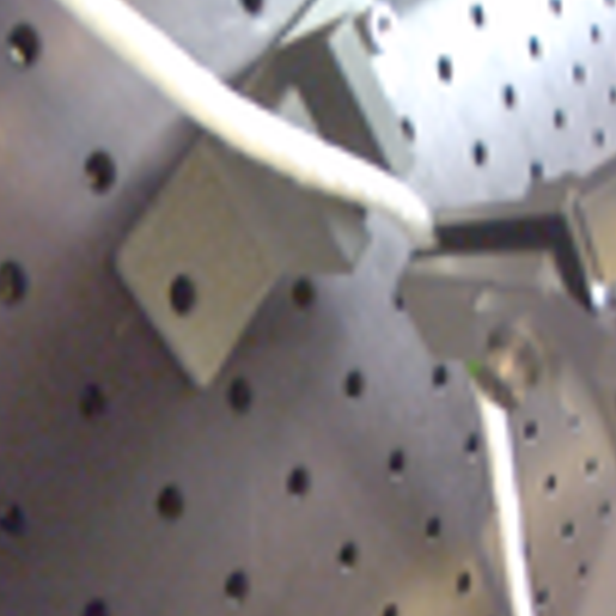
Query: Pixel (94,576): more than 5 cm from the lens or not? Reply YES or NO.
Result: YES.
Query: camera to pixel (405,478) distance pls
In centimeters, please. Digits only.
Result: 18.0
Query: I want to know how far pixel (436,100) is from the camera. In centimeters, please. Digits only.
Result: 18.3
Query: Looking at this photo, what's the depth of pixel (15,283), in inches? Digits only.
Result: 4.8
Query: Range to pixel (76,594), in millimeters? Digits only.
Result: 122
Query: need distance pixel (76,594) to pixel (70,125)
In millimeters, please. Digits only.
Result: 72
